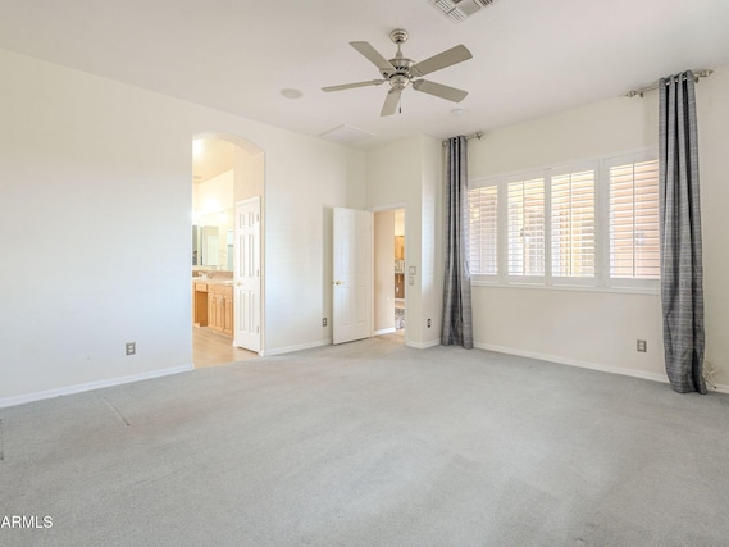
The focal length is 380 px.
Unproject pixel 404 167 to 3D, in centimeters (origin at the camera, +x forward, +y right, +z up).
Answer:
(569, 59, 158)

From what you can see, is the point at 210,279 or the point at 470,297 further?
the point at 210,279

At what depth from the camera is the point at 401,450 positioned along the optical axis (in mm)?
2491

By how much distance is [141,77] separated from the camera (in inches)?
150

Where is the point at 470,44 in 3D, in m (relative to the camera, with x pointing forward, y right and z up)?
(3.16, 0.88, 1.90)

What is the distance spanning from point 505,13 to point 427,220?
2975 millimetres

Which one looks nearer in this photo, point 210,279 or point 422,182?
point 422,182

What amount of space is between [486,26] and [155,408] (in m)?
4.06

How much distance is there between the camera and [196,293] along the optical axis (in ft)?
25.6

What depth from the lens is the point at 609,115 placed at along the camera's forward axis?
13.8ft

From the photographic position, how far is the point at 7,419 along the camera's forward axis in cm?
304

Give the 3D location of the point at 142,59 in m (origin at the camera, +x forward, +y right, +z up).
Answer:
(3.46, -1.98, 1.91)

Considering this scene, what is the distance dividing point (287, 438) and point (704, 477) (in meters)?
2.51

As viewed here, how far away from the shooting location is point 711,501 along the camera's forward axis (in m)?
1.93

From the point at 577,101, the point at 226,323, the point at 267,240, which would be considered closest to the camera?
the point at 577,101

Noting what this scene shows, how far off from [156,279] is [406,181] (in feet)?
11.5

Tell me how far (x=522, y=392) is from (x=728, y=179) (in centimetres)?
276

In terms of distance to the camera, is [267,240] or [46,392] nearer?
[46,392]

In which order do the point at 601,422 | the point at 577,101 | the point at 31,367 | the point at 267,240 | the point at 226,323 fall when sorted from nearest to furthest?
the point at 601,422 → the point at 31,367 → the point at 577,101 → the point at 267,240 → the point at 226,323

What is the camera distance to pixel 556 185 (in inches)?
183

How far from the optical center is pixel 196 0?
8.83 feet

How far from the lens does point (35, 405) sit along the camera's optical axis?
10.9 ft

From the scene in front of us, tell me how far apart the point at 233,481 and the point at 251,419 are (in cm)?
87
